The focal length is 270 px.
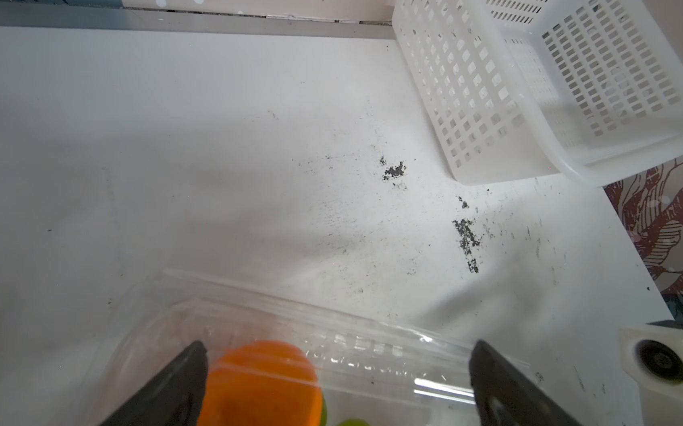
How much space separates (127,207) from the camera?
0.16 meters

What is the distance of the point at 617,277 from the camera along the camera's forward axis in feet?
1.10

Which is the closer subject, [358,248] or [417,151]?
[358,248]

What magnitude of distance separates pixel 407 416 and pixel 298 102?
0.23 metres

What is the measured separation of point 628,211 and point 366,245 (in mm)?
468

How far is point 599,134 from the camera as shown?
38.0cm

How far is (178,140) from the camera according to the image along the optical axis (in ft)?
0.58

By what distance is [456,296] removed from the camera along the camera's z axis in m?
0.23

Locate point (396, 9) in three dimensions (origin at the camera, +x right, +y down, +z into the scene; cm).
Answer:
(5.7, -20.0, 27.6)

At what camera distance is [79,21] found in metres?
0.19

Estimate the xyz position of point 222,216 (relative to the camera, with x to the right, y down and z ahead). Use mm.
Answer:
(-78, 2, 177)

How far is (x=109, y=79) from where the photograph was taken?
6.75 inches

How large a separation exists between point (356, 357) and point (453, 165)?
0.18 meters

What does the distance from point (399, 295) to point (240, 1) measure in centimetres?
27.8

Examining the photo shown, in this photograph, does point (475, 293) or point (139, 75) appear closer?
point (139, 75)

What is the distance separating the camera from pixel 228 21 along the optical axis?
0.24 meters

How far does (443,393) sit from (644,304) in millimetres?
325

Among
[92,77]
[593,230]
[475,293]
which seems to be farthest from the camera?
[593,230]

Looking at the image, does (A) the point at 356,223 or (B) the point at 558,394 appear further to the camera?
(B) the point at 558,394

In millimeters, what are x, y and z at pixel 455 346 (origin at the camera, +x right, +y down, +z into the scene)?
(90, 99, 221)

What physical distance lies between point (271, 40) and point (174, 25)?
0.256 ft

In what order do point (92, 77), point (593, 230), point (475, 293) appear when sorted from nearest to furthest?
point (92, 77), point (475, 293), point (593, 230)

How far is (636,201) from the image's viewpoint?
41.0 centimetres
